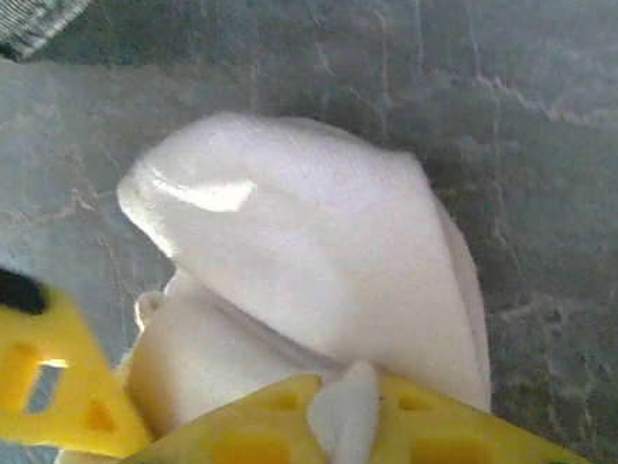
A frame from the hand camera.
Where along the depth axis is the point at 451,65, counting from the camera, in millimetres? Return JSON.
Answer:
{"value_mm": 90}
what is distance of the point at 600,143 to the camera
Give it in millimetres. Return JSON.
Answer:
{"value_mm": 76}
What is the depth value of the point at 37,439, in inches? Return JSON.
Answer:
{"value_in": 4.0}
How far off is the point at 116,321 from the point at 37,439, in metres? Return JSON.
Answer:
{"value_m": 0.082}
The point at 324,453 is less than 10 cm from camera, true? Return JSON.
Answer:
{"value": true}
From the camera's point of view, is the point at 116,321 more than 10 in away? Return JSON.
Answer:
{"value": false}
